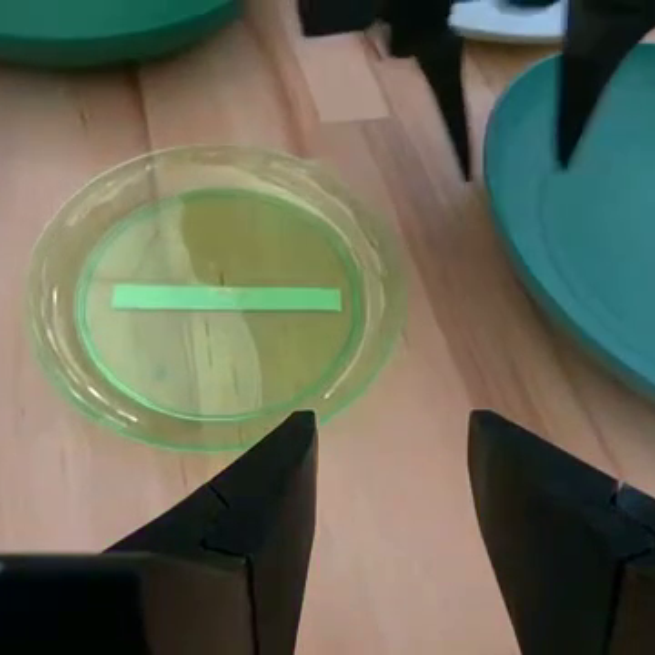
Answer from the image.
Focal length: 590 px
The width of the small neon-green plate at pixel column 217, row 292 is 158 mm.
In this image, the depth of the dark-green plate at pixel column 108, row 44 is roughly 291 mm.
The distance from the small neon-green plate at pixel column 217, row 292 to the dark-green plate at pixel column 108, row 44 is 144 mm.
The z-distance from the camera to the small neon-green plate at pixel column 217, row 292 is 258 mm.
